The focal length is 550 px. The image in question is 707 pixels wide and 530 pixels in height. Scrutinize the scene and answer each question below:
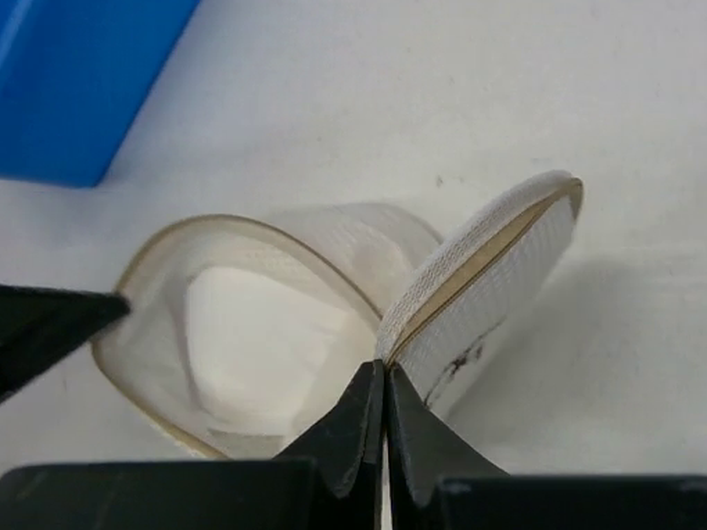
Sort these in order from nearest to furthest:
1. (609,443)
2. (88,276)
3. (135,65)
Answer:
(609,443) < (135,65) < (88,276)

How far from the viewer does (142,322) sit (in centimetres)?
32.9

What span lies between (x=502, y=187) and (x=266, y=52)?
0.751ft

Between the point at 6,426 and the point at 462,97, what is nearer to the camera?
the point at 462,97

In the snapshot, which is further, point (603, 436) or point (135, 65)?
point (135, 65)

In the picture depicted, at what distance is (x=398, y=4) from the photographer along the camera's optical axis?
0.375 m

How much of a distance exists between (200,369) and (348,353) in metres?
0.088

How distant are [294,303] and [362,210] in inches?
3.31

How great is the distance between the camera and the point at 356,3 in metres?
0.395

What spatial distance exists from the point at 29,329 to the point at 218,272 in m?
0.100

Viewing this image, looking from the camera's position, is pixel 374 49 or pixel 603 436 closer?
pixel 603 436

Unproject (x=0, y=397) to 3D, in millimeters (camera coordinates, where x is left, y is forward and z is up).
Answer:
(177, 278, -67)

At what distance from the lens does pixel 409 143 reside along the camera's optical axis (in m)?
0.354

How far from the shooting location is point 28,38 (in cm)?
39.8

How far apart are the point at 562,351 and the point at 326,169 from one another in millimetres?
200

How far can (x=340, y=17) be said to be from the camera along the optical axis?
401 millimetres

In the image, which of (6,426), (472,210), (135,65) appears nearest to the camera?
(472,210)

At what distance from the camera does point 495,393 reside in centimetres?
29.8

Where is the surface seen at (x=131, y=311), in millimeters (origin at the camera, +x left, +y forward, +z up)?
(129, 324, -27)

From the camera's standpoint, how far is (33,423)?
536mm

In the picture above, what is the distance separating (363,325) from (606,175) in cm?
15.4

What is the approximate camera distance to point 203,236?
0.318 metres

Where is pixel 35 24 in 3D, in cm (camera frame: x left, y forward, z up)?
(21.8, 39.6, 16.4)
